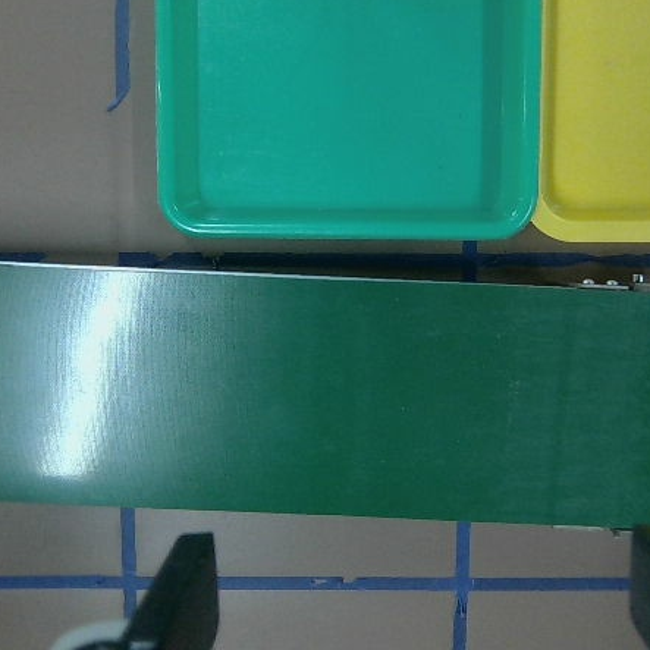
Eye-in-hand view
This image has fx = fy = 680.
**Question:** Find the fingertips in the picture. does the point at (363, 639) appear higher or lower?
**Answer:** lower

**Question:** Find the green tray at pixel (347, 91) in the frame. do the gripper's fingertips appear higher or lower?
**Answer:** lower

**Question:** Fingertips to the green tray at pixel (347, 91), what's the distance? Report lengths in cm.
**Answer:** 36.9 centimeters

